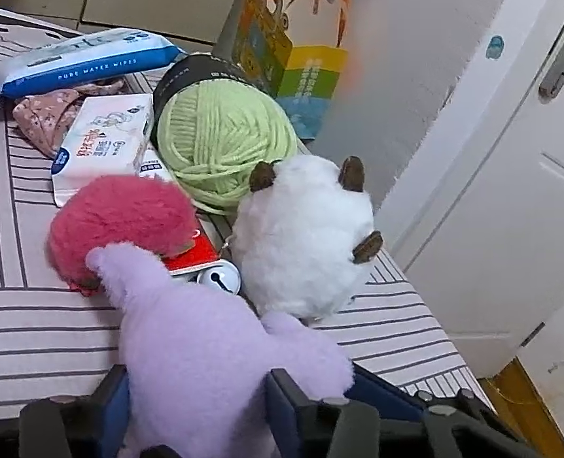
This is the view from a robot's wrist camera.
How far into the scene is the lilac plush toy at (190, 346), counting from the camera?
(1) 7.3 cm
(2) 14.6 cm
Answer: (2) 14.6 cm
Estimate how far from the lens point (553, 417) is.
(1) 133.4 cm
(2) 95.2 cm
Answer: (1) 133.4 cm
What distance separates the pink fluffy ball at (118, 229) from the camera?
(1) 19.3 cm
(2) 12.6 cm
(3) 8.2 cm
Answer: (1) 19.3 cm
So how much further back is point (501, 183) than point (82, 252), then?
(1) 34.6 cm
(2) 109.8 cm
(3) 61.6 cm
Answer: (3) 61.6 cm
How far is the pink fluffy ball at (118, 229) away from the lilac plush toy at (190, 346)?
(1) 7.1 cm
(2) 10.7 cm
Answer: (1) 7.1 cm
What's the depth of point (353, 345) in this frame?
(1) 13.2 cm
(2) 25.9 cm
Answer: (2) 25.9 cm
